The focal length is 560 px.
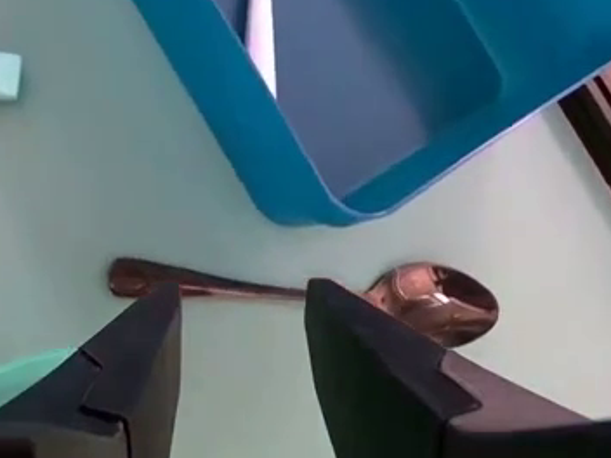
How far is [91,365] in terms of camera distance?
0.067 m

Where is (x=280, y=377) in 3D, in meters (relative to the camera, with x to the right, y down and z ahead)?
(-0.011, 0.062, 0.240)

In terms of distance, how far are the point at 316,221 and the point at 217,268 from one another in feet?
0.166

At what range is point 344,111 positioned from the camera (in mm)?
280

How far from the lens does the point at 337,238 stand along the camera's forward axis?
26.5 cm

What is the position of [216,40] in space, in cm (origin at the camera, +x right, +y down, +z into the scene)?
(-3.2, -6.7, 19.8)

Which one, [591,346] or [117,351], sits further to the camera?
[591,346]

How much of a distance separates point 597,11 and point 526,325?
0.150 m

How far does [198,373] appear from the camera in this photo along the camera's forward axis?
0.225 metres

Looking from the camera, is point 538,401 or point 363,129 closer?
point 538,401

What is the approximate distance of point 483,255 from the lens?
11.76 inches

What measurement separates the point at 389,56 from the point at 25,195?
7.56 inches

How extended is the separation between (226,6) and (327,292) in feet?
0.668

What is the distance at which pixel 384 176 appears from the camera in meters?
0.274

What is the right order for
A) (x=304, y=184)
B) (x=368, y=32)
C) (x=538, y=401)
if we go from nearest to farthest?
1. (x=538, y=401)
2. (x=304, y=184)
3. (x=368, y=32)

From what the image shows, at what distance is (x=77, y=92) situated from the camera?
225mm

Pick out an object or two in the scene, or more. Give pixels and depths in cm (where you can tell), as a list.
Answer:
- blue tray (398,165)
- dark-handled spoon (413,295): 25.7 cm

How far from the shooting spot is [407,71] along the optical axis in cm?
30.1
